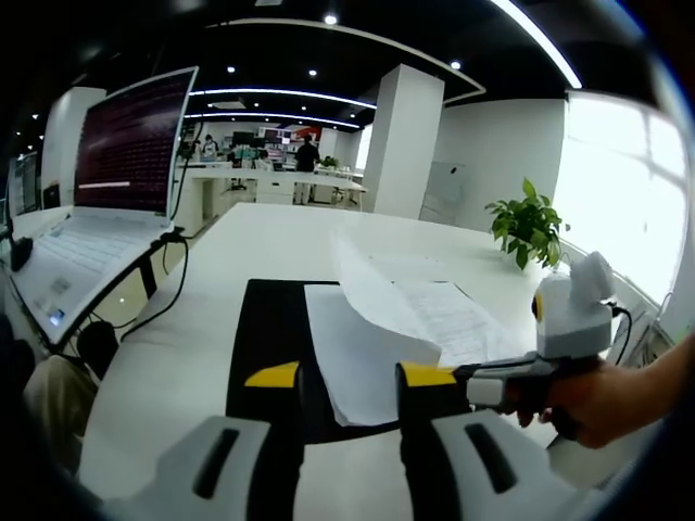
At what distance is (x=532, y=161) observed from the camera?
1.86 metres

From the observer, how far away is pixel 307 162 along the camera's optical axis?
4.22 metres

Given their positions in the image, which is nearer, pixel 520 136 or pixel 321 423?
pixel 321 423

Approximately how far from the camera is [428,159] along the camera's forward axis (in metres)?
2.78

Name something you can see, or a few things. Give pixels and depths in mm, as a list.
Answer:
- white sheet [363, 370]: 267 mm

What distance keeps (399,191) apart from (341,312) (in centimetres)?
278.8

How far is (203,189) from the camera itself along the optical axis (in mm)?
2536

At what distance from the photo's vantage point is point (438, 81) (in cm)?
228.1

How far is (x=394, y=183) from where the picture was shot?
2.83m

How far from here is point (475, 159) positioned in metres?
2.75

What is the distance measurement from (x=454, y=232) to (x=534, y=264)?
51.8 cm

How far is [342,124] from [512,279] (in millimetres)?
6548

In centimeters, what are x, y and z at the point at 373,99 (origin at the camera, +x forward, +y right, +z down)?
(419.0, 51.6, -362.1)

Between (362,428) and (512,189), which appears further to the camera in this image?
(512,189)

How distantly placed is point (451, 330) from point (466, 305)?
118 millimetres

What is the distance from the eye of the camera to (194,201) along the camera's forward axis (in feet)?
6.90

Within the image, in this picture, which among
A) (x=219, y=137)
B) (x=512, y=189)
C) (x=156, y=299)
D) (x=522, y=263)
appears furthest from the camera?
(x=219, y=137)

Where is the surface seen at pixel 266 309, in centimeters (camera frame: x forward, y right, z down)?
(34.8, -13.5, 8.0)
